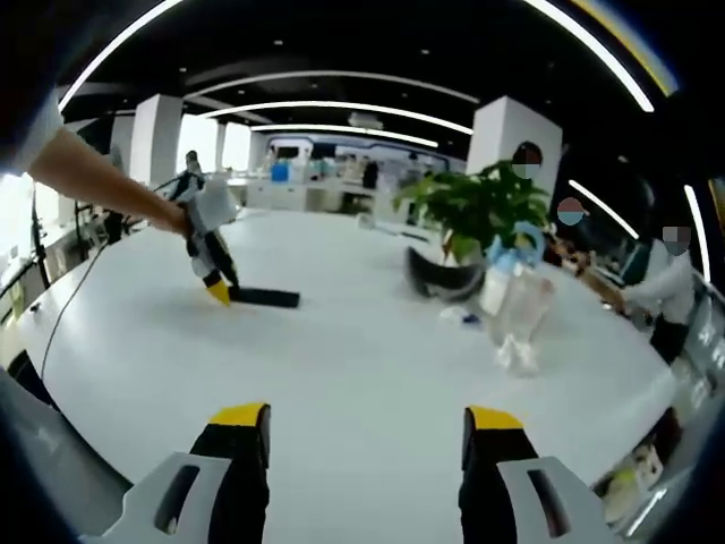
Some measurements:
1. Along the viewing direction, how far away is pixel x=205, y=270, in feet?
1.0 ft
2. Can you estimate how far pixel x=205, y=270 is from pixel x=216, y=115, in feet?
18.1 ft
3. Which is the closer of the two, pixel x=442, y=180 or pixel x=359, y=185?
Pixel x=442, y=180
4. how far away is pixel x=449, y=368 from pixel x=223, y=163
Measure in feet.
18.4 ft
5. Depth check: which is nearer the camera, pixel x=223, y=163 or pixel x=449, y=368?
Pixel x=449, y=368
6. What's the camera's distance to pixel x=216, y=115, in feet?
10.7 ft
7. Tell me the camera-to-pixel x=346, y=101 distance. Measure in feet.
11.3 ft
